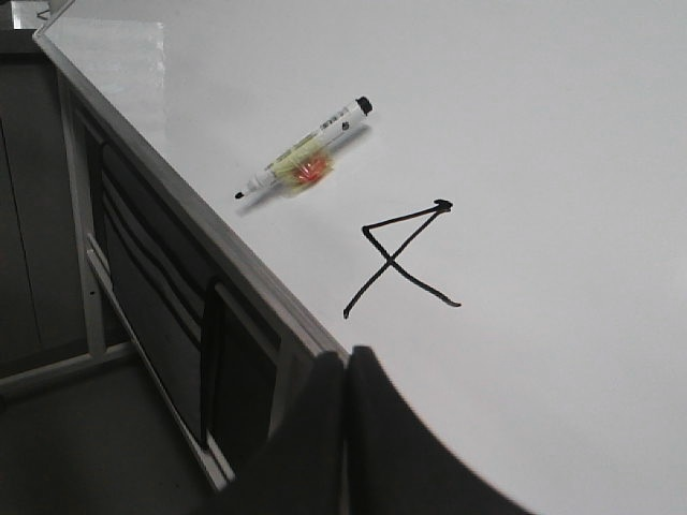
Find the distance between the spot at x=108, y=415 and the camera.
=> 48 in
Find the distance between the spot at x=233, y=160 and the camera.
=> 19 in
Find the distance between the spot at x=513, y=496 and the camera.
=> 10 in
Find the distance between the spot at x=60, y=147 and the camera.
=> 38 in
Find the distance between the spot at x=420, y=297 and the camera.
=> 13 in
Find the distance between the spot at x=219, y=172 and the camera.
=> 19 in
